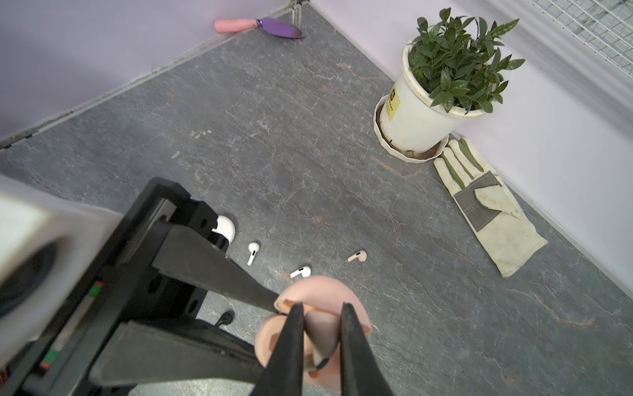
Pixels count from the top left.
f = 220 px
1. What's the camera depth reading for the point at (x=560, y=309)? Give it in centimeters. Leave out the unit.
40.3
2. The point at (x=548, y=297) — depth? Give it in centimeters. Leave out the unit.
40.7
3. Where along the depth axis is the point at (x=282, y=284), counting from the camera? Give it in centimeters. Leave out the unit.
34.6
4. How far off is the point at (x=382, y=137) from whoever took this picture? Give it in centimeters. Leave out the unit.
46.8
